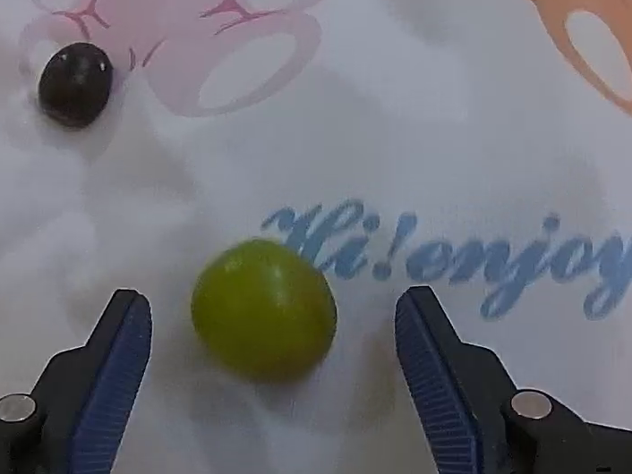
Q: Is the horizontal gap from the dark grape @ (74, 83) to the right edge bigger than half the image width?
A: yes
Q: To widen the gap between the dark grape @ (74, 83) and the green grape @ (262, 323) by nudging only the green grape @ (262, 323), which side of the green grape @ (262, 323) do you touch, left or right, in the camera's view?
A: left
